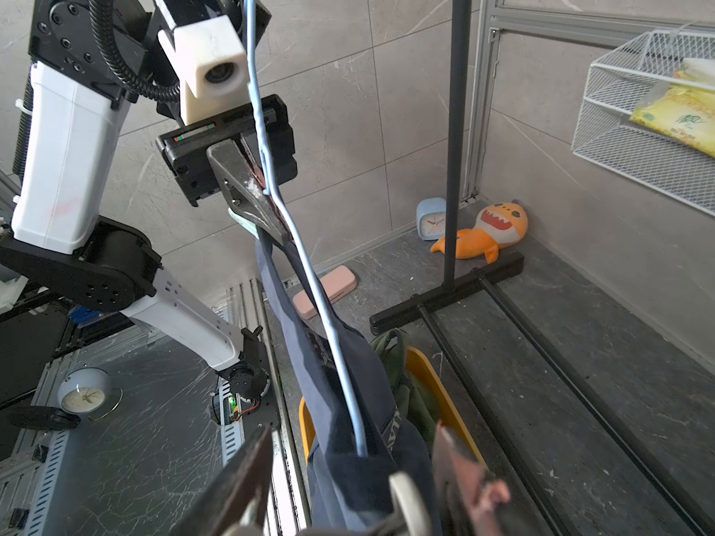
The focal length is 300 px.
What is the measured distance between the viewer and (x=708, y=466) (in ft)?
1.434

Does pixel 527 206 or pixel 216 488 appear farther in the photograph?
pixel 527 206

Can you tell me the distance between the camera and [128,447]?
0.611 metres

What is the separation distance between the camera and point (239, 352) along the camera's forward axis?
0.523m

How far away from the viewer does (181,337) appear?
45.1 centimetres

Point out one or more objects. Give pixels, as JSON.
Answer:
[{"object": "white clothespin", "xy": [408, 501]}]

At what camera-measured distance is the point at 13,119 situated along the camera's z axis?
1.594ft

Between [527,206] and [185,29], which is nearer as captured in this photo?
[185,29]

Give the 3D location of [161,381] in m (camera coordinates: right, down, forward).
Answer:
(-0.457, 0.247, 0.699)

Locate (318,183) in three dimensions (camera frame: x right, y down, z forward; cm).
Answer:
(-10.1, -20.3, 77.7)

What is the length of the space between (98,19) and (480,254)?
2.412ft

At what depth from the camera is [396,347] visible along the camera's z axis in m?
0.552

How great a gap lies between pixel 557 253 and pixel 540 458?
0.466 meters

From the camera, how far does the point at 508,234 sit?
71.3 cm

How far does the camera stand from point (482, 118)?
2.671 ft

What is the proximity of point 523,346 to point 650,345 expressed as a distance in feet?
0.710

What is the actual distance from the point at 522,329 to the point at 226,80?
0.624 meters

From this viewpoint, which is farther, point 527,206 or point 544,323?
point 527,206
